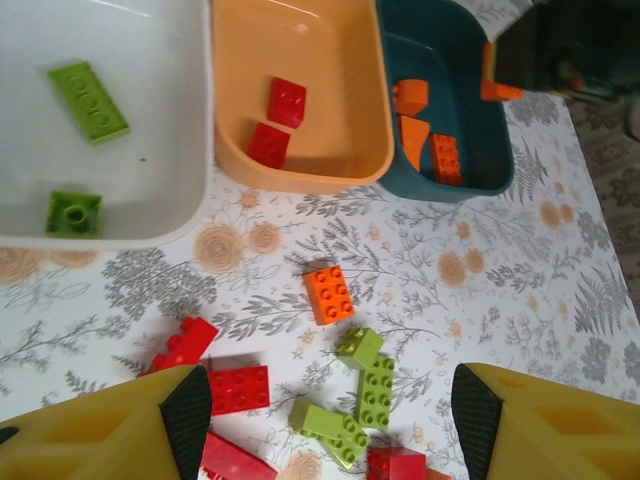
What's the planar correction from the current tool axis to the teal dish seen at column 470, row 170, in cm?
17.7 cm right and 5.9 cm down

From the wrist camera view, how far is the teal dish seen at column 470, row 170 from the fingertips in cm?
~44.0 cm

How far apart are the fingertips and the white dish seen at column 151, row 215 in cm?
~26.5 cm

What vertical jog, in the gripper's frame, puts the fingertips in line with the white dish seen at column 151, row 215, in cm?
4.6 cm down

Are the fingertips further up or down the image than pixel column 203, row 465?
up

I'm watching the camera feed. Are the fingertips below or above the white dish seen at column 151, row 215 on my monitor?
below

